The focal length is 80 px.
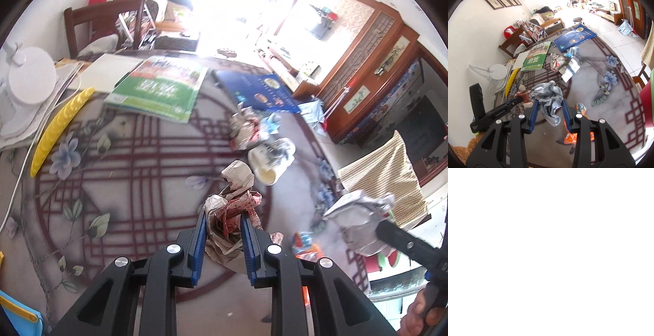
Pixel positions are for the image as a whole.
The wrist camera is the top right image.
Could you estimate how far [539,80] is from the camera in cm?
40.1

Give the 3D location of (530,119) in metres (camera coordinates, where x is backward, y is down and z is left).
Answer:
(-0.075, 0.040, 0.021)

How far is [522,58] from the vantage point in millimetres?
619

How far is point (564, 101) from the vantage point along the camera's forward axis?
107 millimetres

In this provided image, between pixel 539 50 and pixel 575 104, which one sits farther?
pixel 539 50

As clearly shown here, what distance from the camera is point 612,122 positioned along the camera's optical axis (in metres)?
0.16

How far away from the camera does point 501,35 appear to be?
82.3 cm

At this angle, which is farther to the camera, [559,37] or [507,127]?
[559,37]

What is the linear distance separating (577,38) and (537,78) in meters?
0.34

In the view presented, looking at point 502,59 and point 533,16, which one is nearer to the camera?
point 502,59

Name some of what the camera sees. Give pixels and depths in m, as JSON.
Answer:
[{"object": "round patterned table", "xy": [608, 103], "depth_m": 0.198}, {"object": "blue wrapper", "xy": [571, 52], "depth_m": 0.342}, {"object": "flattened paper cup", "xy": [570, 70], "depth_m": 0.283}, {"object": "blue book", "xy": [574, 36], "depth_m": 0.437}, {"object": "yellow comb-like strip", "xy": [512, 80], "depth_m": 0.513}, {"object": "green book", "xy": [535, 58], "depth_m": 0.499}]

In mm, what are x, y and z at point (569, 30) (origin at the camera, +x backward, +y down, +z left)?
(-519, -399, -150)

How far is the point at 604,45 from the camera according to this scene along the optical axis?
0.31 m

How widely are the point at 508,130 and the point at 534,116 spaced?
3.8 centimetres

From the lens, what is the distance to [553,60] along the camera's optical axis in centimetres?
34.4

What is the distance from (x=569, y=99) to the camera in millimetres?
279

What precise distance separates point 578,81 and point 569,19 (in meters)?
3.31

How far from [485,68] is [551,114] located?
639mm
